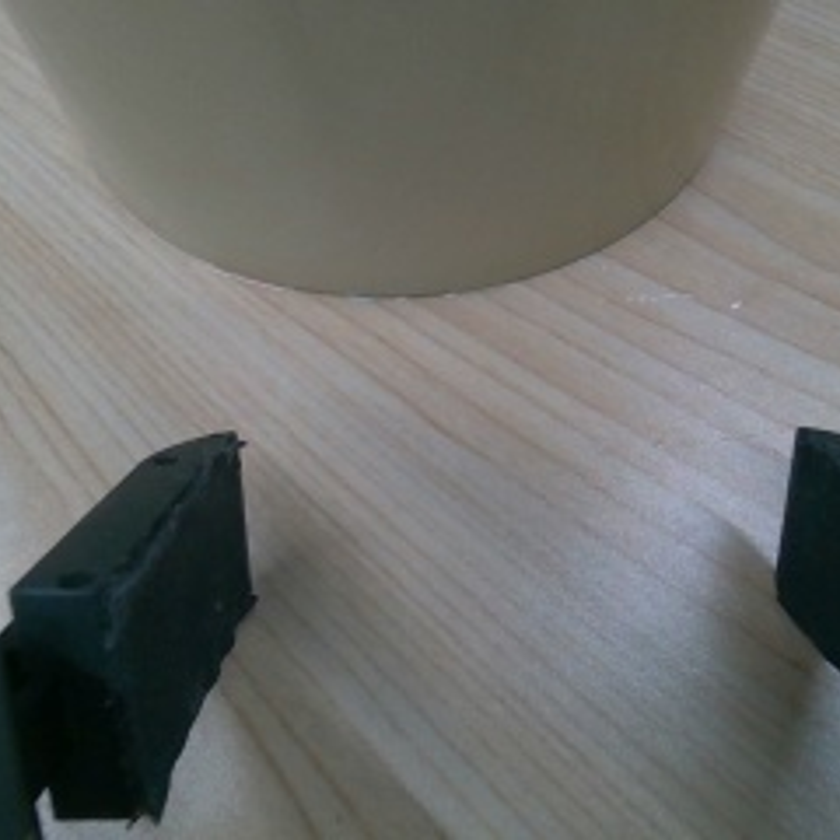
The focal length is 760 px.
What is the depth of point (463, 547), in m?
0.106
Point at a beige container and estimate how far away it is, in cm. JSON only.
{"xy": [369, 148], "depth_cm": 10.1}
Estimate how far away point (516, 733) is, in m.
0.094
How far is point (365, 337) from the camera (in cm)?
12.4
